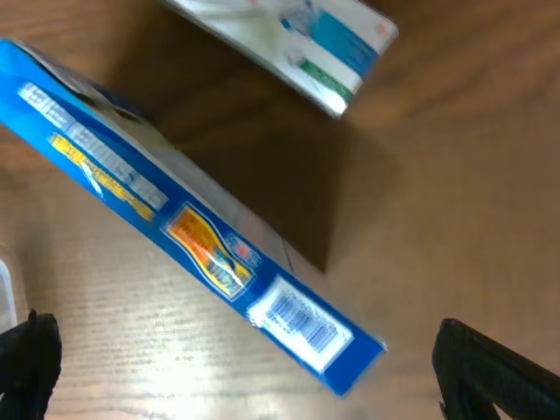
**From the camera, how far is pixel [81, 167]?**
The depth is 11.9 centimetres.

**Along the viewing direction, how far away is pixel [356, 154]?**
That's 22.5 centimetres.

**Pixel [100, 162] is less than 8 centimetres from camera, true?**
no

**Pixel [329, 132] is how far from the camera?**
Roughly 22.3 centimetres.

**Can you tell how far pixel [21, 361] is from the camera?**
Close to 7.5 centimetres.

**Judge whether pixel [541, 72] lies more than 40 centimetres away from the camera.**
no

